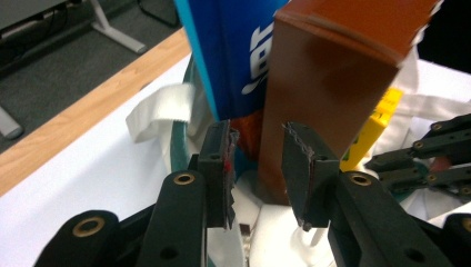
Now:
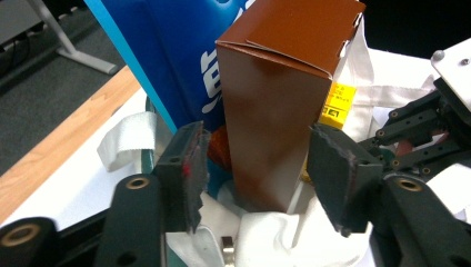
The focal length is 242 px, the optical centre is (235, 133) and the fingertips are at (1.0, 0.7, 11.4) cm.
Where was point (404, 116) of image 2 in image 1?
[448, 130]
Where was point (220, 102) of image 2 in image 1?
[262, 85]
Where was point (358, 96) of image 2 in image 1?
[399, 102]
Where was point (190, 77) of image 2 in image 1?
[238, 52]
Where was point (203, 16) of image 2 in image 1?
out of view
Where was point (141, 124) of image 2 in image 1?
[178, 95]
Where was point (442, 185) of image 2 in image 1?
out of view
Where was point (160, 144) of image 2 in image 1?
[192, 124]
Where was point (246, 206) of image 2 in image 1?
[263, 197]
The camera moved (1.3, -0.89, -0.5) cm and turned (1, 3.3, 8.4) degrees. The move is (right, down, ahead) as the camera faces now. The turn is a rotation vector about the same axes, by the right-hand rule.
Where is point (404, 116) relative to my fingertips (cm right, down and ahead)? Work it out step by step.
Same point in image 1: (448, 130)
Lens distortion: small
Without the rotation = (448, 130) rotated by (-1, -3.3, -8.4) degrees = (422, 106)
Parallax in x = 422 − 404 = 18 px
Pixels from centre = 422 − 235 = 187 px
Depth = (focal length × move right − pixels from centre × move ahead) ÷ parallax = (242 × 1.3 − 187 × (-0.5)) ÷ 18 = (314.6 − (-93.5)) ÷ 18 = 408.1 ÷ 18 = 22.7 cm
Right of the camera ≈ 16.1 cm
Down from the camera ≈ -1.7 cm
From the fingertips = (right, down, depth) − fingertips = (16.1, -1.7, 22.7) − (1.0, 0.7, 11.4) = (15.1, -2.4, 11.3) cm
Between the fingers? no
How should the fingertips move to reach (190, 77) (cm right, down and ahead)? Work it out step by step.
Same point in image 1: (238, 52)
Lens distortion: small
Without the rotation = (238, 52) rotated by (-1, -3.3, -8.4) degrees = (213, 58)
Parallax in x = 213 − 190 = 23 px
Pixels from centre = 213 − 235 = -22 px
Depth = (focal length × move right − pixels from centre × move ahead) ÷ parallax = (242 × 1.3 − (-22) × (-0.5)) ÷ 23 = (314.6 − 11) ÷ 23 = 303.6 ÷ 23 = 13.2 cm
Right of the camera = (x − centre x) × depth ÷ focal length = (190 − 235) × 13.2 ÷ 242 = -2.5 cm
Down from the camera = (y − centre y) × depth ÷ focal length = (77 − 133) × 13.2 ÷ 242 = -3.1 cm
From the fingertips = (right, down, depth) − fingertips = (-2.5, -3.1, 13.2) − (1.0, 0.7, 11.4) = (-3.5, -3.8, 1.8) cm
Between the fingers? no
